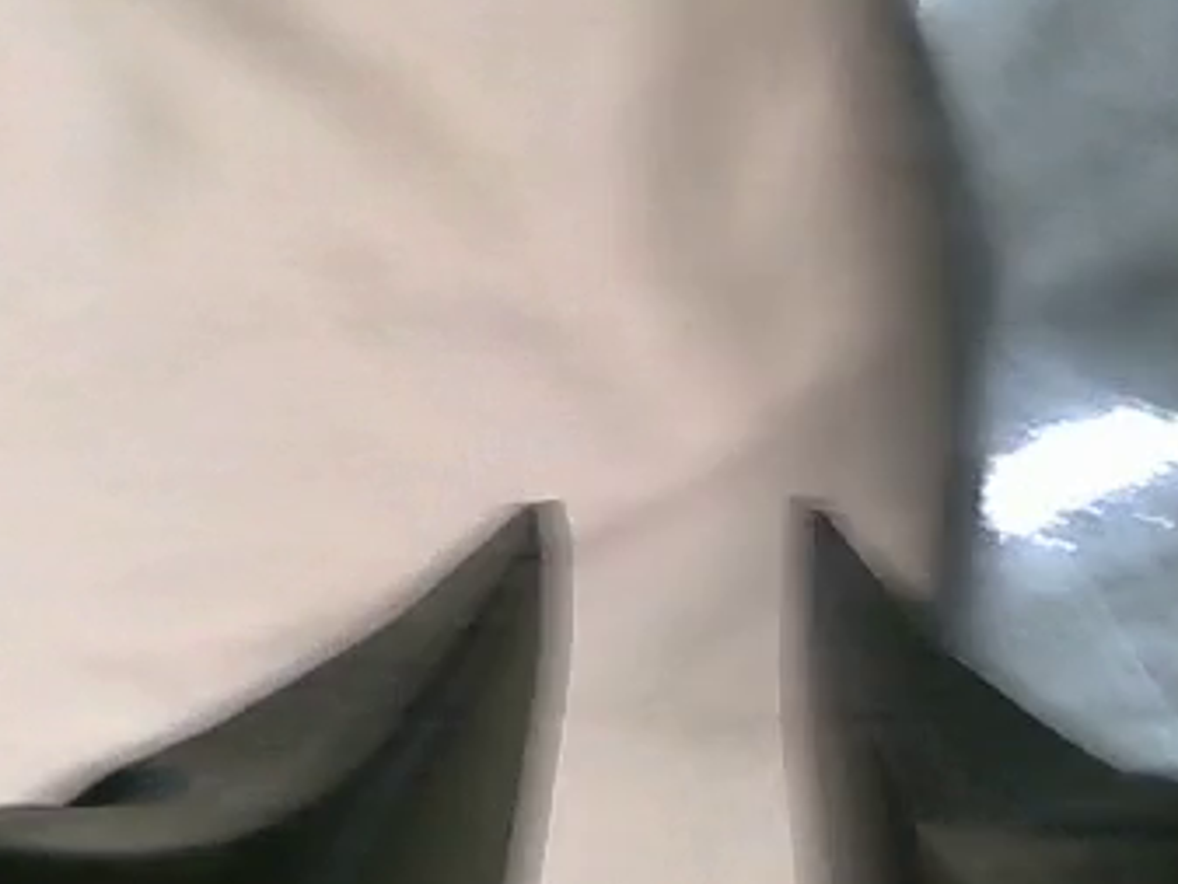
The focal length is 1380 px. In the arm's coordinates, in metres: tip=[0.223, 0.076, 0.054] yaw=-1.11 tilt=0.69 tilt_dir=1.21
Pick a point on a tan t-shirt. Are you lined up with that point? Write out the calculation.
Tan t-shirt: pixel (239, 36)
Spot straight below the gripper: (861, 388)
Gap right in the picture ≈ -0.110 m
Gap up in the picture ≈ 0.040 m
Picture right, in the arm's axes = (cos(yaw), sin(yaw)) = (cos(-1.11), sin(-1.11)) = (0.445, -0.896)
Picture up, in the arm's axes = (-sin(yaw), cos(yaw)) = (0.896, 0.445)
Move = gap right × picture right + gap up × picture up = -0.110 × (0.445, -0.896) + 0.040 × (0.896, 0.445) = (-0.013, 0.116) m
Goal = tip + move = (0.223, 0.076) + (-0.013, 0.116) = (0.210, 0.192) m
Length of the move = √((-0.013)² + 0.116²) = 0.117 m
Lined up (within 0.02 m)? 0.117 ≥ 0.02, so no
